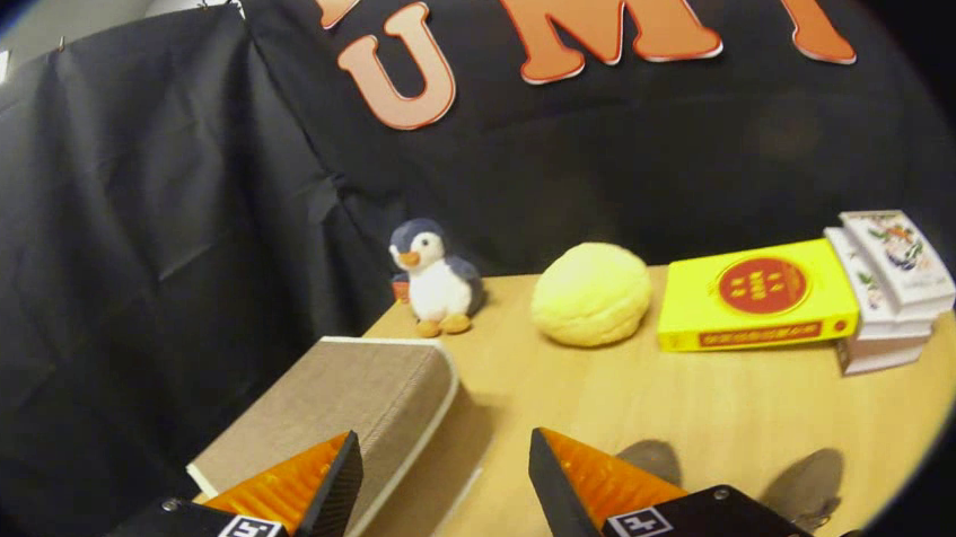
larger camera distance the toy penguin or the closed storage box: The toy penguin
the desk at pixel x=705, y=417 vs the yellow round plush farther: The yellow round plush
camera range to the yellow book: 35.5 centimetres
